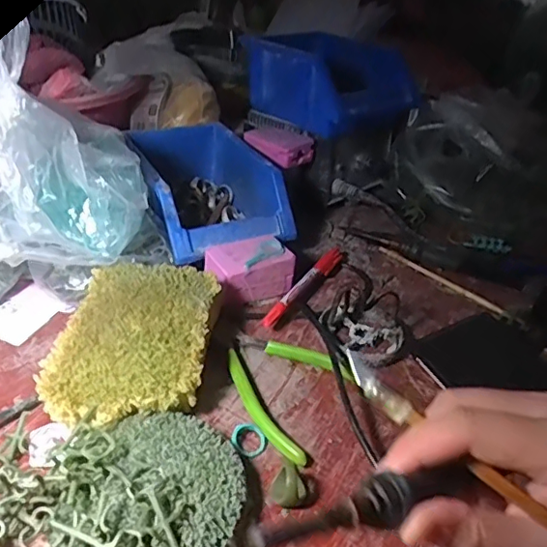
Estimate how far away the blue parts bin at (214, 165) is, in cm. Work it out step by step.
Edges: (149, 202), (281, 172)
True size ≈ 13.5 cm
Size in pixels = √((281 − 149)² + (202 − 172)²) = 135 px
Focal length ≈ 550 px
Depth = focal length × true size ÷ size in pixels = 550 × 13.5 ÷ 135 = 55.0 cm
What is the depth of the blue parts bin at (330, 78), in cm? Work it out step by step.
Edges: (249, 96), (418, 88)
True size ≈ 19.4 cm
Size in pixels = √((418 − 249)² + (96 − 88)²) = 169 px
Depth = focal length × true size ÷ size in pixels = 550 × 19.4 ÷ 169 = 63.1 cm
